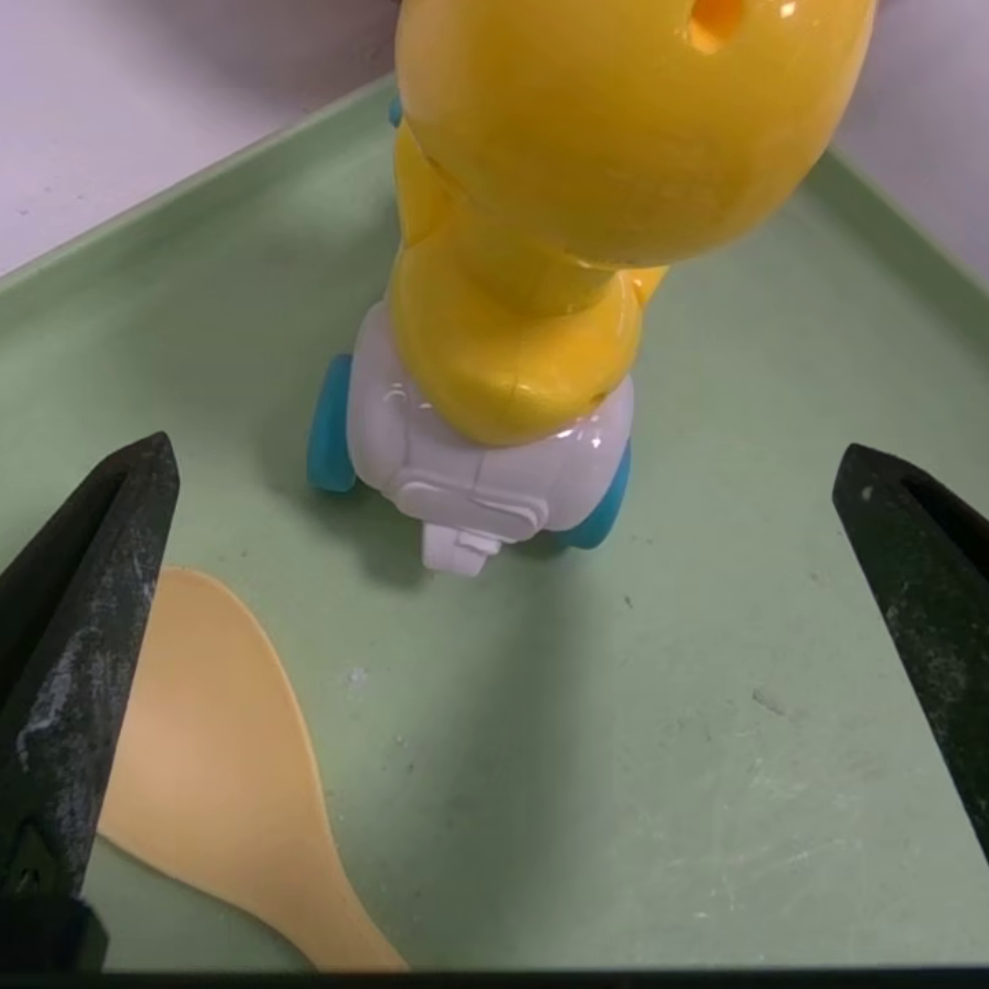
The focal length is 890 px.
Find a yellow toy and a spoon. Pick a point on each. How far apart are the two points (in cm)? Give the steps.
Yellow toy: at (618, 125), depth ≈ 8.6 cm
Spoon: at (214, 812), depth ≈ 14.3 cm
Gap in the image plane ≈ 10.2 cm
Depth gap = 14.3 − 8.6 = 5.7 cm
Total distance = √(gap in the image plane² + depth gap²) = √(10.2² + 5.7²) = 11.7 cm
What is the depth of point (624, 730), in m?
0.165
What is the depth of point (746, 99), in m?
0.084
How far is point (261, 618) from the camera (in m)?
0.162
